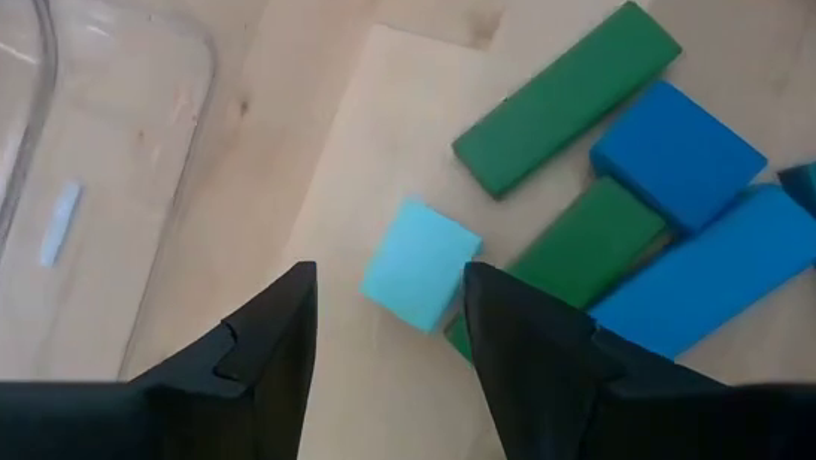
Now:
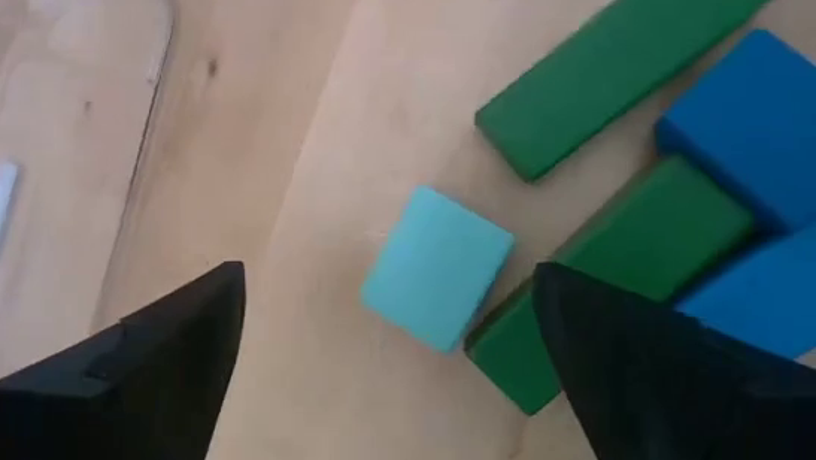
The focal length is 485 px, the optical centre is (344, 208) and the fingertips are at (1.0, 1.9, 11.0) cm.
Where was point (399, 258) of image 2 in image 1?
[391, 257]
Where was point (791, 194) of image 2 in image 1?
[691, 207]
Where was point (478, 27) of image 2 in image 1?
[455, 76]
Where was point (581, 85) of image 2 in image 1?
[531, 122]
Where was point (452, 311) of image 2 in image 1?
[431, 300]
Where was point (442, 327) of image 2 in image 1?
[423, 314]
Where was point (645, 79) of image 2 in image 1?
[581, 118]
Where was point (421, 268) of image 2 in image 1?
[407, 263]
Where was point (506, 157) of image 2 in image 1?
[476, 178]
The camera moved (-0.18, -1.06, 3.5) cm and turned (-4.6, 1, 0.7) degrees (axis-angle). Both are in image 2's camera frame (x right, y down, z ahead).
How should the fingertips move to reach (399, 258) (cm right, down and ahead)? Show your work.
In image 1: (391, 257)
Lens distortion: small
With the camera's turn undone = (391, 257) rotated by (4.6, -1, -0.7) degrees = (383, 217)
Shift in y = 217 - 258 = -41 px
Pixels from centre = 217 - 208 = 9 px
Depth = (focal length * move down - pixels from centre * move ahead) / shift = (485 * (-1.06) - 9 * 3.5) / (-41) = (-514.1 - 31.5) / (-41) = -545.6 / (-41) = 13.3 cm
Right of the camera = (x - centre x) * depth / focal length = (399 - 344) * 13.3 / 485 = 1.5 cm
Down from the camera = (y - centre y) * depth / focal length = (258 - 208) * 13.3 / 485 = 1.4 cm
Offset = (right, down, depth) - fingertips = (1.5, 1.4, 13.3) - (1.0, 1.9, 11.0) = (0.5, -0.5, 2.3) cm
Would the fingertips close on that exact spot? no
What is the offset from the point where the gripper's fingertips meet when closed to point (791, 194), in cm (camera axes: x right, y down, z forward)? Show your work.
In image 1: (691, 207)
Lens distortion: small
With the camera's turn undone = (691, 207) rotated by (4.6, -1, -0.7) degrees = (679, 164)
Shift in x = 679 - 791 = -112 px
Pixels from centre = 679 - 344 = 335 px
Depth = (focal length * move right - pixels from centre * move ahead) / shift = (485 * (-0.18) - 335 * 3.5) / (-112) = (-87.3 - 1172.5) / (-112) = -1259.8 / (-112) = 11.2 cm
Right of the camera ≈ 10.5 cm
Down from the camera ≈ -0.3 cm
Offset = (right, down, depth) - fingertips = (10.5, -0.3, 11.2) - (1.0, 1.9, 11.0) = (9.5, -2.2, 0.2) cm
Would the fingertips close on that exact spot? no
